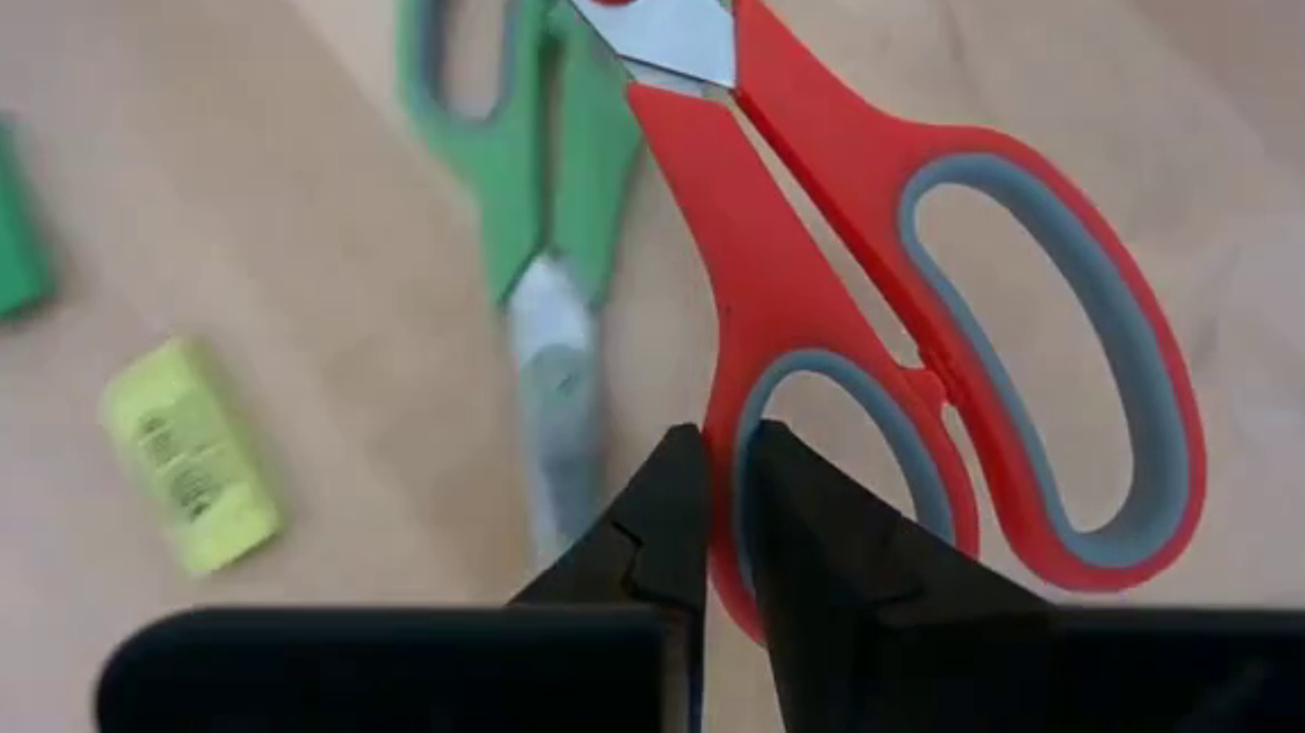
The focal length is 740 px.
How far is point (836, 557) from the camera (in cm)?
6.6
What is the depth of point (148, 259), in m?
0.16
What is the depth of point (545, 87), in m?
0.16
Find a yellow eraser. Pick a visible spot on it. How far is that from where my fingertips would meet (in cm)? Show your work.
Where the fingertips would meet: at (721, 454), depth ≈ 10.9 cm
Yellow eraser: at (191, 450), depth ≈ 15.6 cm
Ahead = object depth − fingertip depth = 15.6 − 10.9 = 4.7 cm
Right of the fingertips ≈ -10.9 cm
Down from the fingertips ≈ 0.7 cm
Straight-line distance = √(ahead² + right² + down²) = √(4.7² + (-10.9)² + 0.7²) = 11.9 cm
